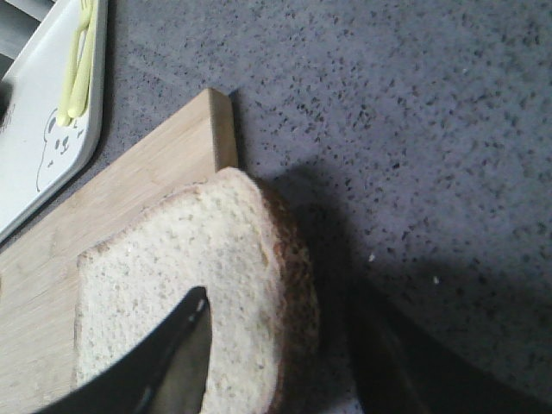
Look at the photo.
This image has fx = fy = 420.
How far are the tips of the gripper jaws from the bread @ [222, 236]? Round it.
Answer: 5 centimetres
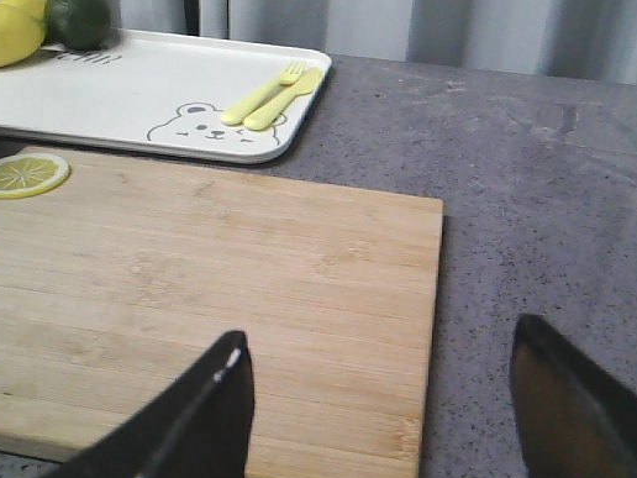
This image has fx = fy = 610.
How far are the tips of the gripper jaws from the wooden cutting board @ [120, 271]? Round it.
Answer: 28 centimetres
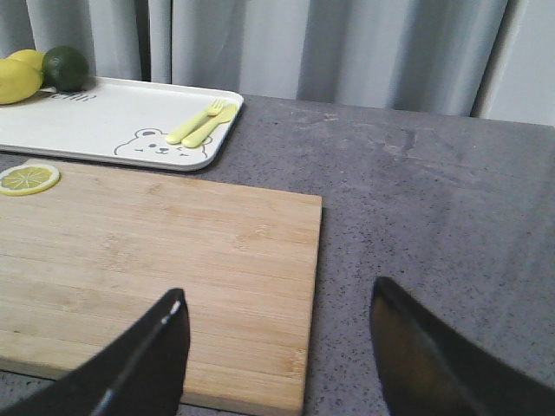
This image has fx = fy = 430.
How far are the tips of the gripper jaws from the wooden cutting board @ [95, 246]? Round it.
Answer: 29 centimetres
